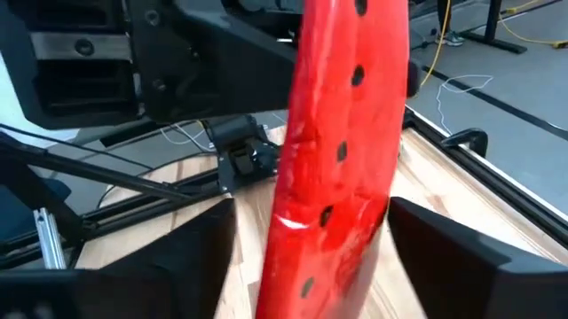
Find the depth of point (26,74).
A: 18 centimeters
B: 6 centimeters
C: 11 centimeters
C
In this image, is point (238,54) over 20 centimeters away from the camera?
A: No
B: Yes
A
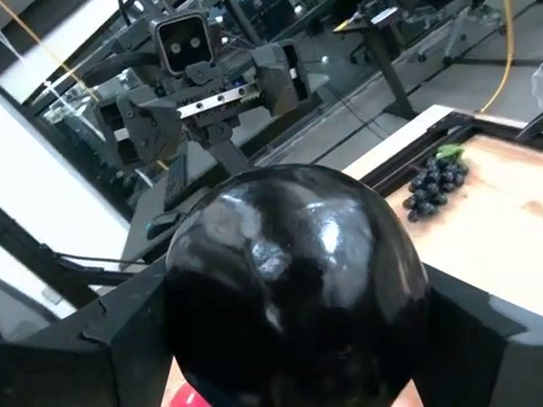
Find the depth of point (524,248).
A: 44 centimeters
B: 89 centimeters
A
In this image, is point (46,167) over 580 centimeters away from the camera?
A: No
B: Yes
A
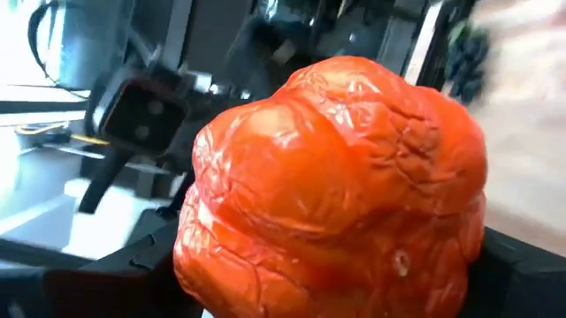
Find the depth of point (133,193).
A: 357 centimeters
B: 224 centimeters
A
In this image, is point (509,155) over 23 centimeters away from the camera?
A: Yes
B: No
A
